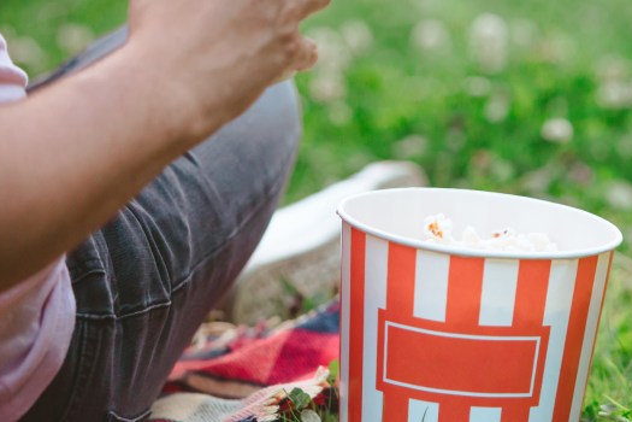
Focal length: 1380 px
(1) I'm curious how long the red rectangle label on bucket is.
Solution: about 9.2 centimetres
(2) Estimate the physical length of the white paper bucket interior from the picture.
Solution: about 18.2 centimetres
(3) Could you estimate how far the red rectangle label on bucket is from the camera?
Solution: about 79.7 centimetres
